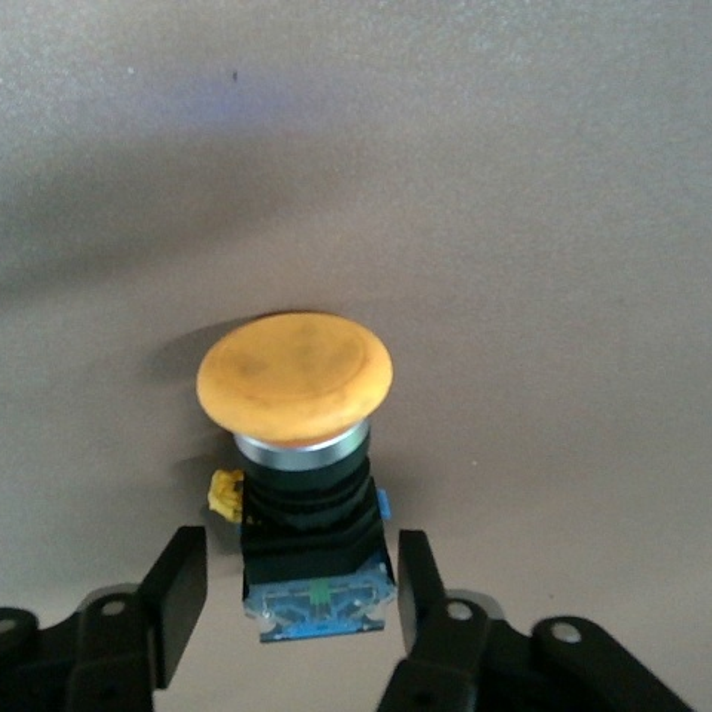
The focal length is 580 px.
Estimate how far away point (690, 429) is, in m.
0.16
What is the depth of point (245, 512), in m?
0.13
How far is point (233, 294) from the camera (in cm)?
12.5
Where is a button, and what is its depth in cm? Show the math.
Position in the image: (294, 373)
Edge pixels: (196, 378), (392, 378)
Size in pixels = 392 - 196 = 196 px
True size ≈ 3.9 cm
Distance = focal length · true size / size in pixels = 580 · 3.9 / 196 = 11.5 cm
